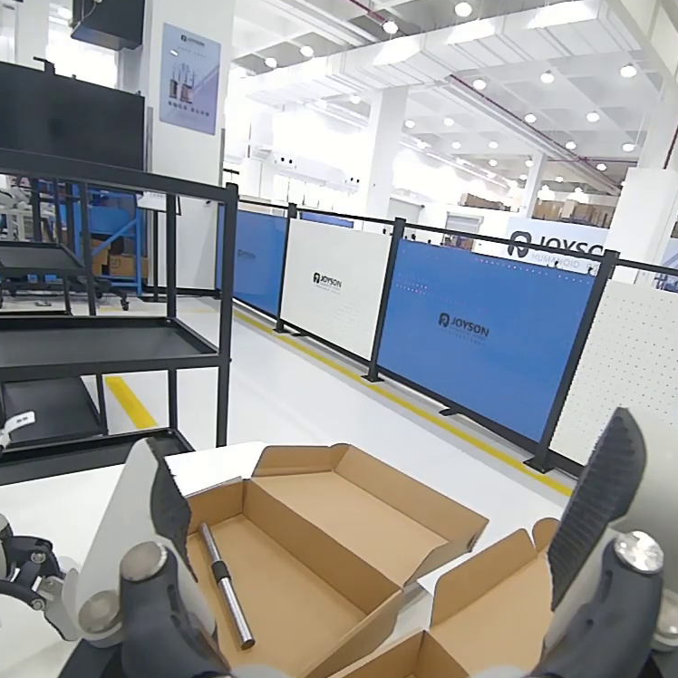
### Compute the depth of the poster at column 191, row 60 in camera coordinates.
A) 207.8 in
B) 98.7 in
B) 98.7 in

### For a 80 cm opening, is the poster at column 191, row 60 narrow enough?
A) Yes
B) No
A) Yes

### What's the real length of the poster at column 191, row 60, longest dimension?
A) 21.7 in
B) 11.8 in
A) 21.7 in

